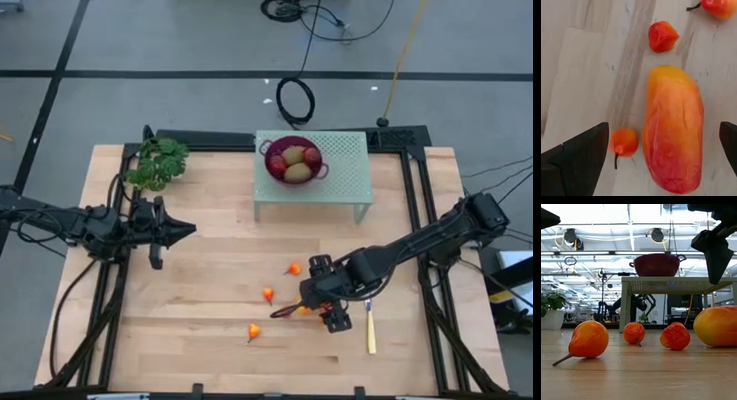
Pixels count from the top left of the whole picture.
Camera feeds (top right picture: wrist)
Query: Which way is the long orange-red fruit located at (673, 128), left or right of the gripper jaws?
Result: right
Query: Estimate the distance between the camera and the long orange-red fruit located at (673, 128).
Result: 5.7 in
